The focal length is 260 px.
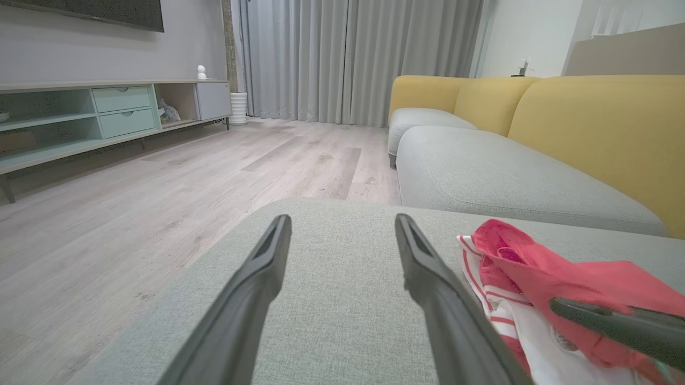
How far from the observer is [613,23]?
4.265 feet

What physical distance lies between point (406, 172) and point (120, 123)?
69.06 inches

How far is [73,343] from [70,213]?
80.2 centimetres

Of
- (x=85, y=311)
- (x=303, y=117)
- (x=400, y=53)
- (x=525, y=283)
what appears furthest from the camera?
(x=303, y=117)

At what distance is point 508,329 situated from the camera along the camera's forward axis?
7.76 inches

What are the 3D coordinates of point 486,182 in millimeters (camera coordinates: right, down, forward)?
(364, -53, 652)

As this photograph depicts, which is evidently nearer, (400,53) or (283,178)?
(283,178)

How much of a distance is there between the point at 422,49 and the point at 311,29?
139.9 centimetres

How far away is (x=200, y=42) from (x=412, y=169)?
9.300ft

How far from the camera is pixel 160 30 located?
2.026 m

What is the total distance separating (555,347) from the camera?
0.178 m

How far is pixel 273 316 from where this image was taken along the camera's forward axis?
0.763 ft

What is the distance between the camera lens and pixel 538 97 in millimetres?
1236

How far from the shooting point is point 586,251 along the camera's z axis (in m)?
0.337

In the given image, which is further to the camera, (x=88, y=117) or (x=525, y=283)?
(x=88, y=117)

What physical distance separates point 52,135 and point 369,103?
3070mm

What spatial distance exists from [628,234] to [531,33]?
216.0 centimetres

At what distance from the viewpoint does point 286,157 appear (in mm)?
1978

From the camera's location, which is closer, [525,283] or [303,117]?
[525,283]

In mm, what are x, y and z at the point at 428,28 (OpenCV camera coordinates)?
(1041, -2113, 3072)

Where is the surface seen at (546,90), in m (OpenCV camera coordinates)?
(0.965, -0.537, 1.191)

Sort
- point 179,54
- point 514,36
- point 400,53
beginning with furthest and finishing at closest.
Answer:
point 400,53
point 179,54
point 514,36

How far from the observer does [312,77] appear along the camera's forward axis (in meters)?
3.452
